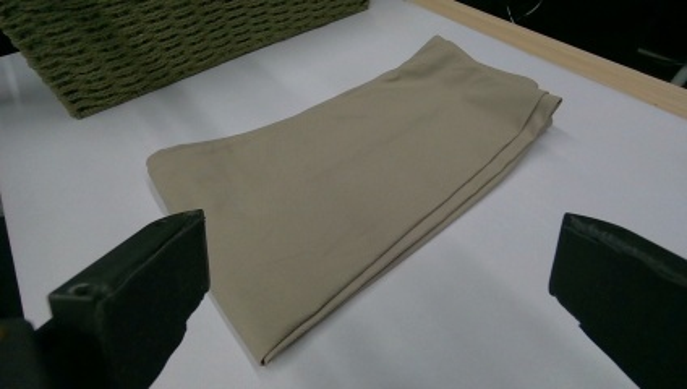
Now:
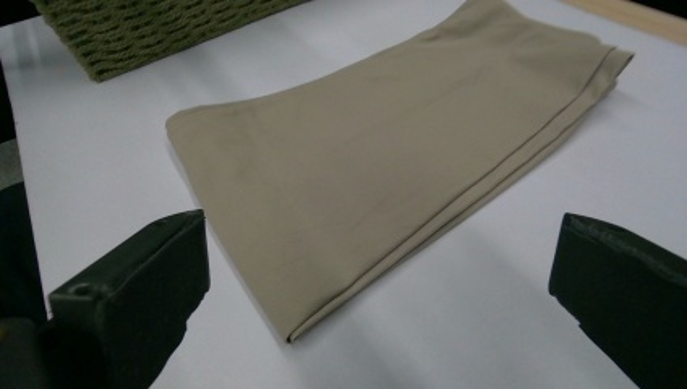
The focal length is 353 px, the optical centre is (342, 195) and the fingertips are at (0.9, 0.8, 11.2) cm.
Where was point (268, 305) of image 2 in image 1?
[244, 331]
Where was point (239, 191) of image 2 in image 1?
[217, 225]
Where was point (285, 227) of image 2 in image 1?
[260, 258]
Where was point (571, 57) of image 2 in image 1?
[512, 99]
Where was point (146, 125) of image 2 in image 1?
[127, 162]
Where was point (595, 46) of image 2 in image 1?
[533, 89]
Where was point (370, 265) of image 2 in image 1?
[336, 290]
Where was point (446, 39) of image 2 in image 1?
[406, 80]
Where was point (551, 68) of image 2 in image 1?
[497, 108]
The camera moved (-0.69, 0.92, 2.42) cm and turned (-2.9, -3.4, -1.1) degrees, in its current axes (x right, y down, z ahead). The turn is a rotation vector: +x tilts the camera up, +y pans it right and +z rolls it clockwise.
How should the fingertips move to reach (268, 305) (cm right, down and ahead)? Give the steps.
In image 1: (244, 331)
Lens distortion: small
Corrected for the turn = (244, 331) rotated by (2.9, 3.4, 1.1) degrees = (265, 307)
Shift in x = 265 - 268 = -3 px, too small to triangulate
Estimated depth ≈ 18.2 cm
Right of the camera = (x - centre x) × depth / focal length = (268 - 342) × 18.2 / 353 = -3.8 cm
Down from the camera = (y - centre y) × depth / focal length = (305 - 195) × 18.2 / 353 = 5.7 cm
Offset = (right, down, depth) - fingertips = (-3.8, 5.7, 18.2) - (0.9, 0.8, 11.2) = (-4.7, 4.9, 7.0) cm
Between the fingers? no
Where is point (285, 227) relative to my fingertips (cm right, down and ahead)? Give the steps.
In image 1: (260, 258)
Lens distortion: small
Corrected for the turn = (260, 258) rotated by (2.9, 3.4, 1.1) degrees = (281, 238)
Shift in y = 238 - 227 = 11 px
Pixels from centre = 238 - 195 = 43 px
Depth = (focal length × move down - pixels from centre × move ahead) / shift = (353 × 0.92 - 43 × 2.42) / 11 = (324.76 - 104.06) / 11 = 220.7 / 11 = 20.1 cm
Right of the camera = (x - centre x) × depth / focal length = (285 - 342) × 20.1 / 353 = -3.2 cm
Down from the camera = (y - centre y) × depth / focal length = (227 - 195) × 20.1 / 353 = 1.8 cm
Offset = (right, down, depth) - fingertips = (-3.2, 1.8, 20.1) - (0.9, 0.8, 11.2) = (-4.1, 1.0, 8.9) cm
Between the fingers? no
